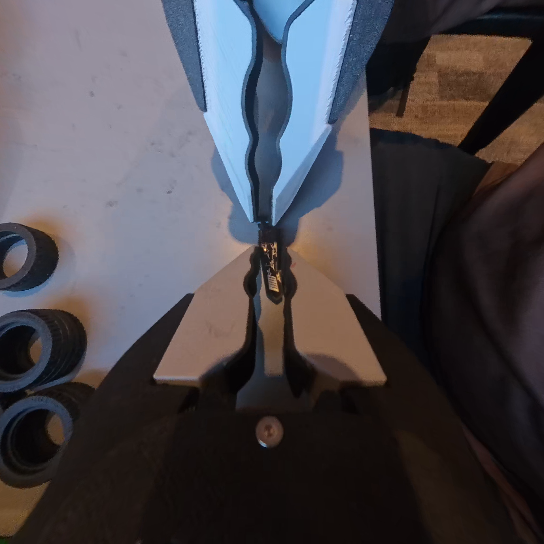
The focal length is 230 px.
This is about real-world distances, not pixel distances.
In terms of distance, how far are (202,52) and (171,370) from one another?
5.14 inches

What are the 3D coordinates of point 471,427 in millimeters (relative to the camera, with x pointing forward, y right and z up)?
(202, 177, -138)

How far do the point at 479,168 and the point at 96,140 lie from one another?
38.3 centimetres

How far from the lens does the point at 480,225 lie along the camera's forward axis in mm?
190

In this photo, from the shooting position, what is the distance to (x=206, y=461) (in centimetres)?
4.5

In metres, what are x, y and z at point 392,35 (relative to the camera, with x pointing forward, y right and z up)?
(0.220, 0.116, 0.228)

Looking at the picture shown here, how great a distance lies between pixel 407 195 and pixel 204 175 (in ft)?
0.694

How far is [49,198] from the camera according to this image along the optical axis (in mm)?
161

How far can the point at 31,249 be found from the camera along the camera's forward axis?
140 mm

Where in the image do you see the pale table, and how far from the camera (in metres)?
(118,147), 0.168 metres

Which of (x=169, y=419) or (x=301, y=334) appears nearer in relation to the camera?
(x=169, y=419)

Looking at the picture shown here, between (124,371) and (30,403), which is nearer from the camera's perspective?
(124,371)

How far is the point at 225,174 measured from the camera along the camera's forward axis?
0.165 meters

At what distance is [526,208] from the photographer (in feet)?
0.539

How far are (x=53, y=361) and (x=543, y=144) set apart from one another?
38.3cm

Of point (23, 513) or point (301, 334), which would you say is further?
point (23, 513)

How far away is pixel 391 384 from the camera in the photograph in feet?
0.206

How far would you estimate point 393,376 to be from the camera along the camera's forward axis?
0.212 ft
